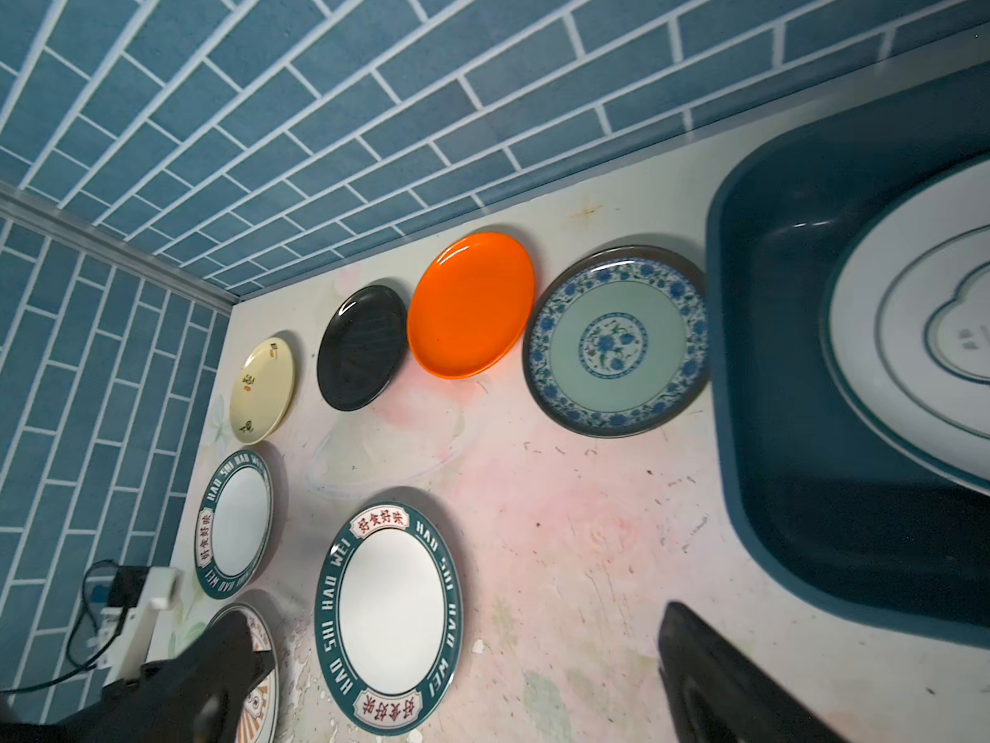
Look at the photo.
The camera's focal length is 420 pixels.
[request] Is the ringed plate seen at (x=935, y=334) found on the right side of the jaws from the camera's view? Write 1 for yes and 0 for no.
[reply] 1
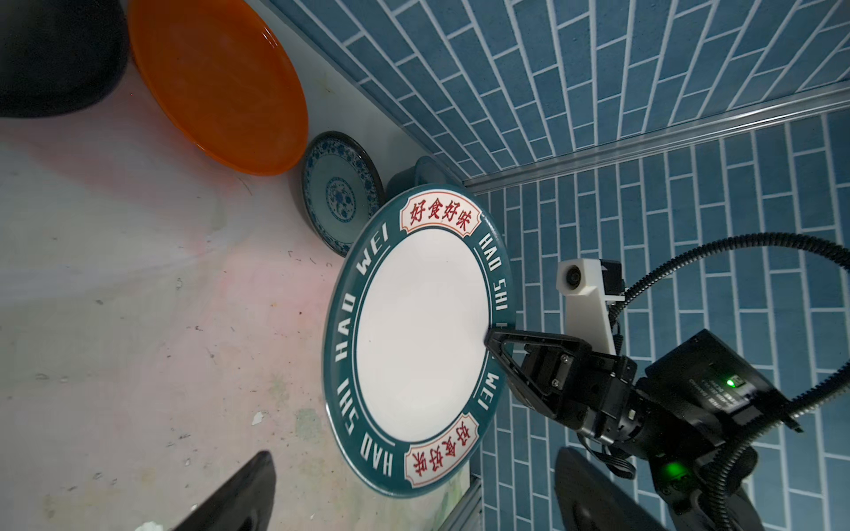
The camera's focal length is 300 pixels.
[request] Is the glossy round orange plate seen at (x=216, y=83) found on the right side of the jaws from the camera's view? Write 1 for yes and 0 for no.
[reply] 0
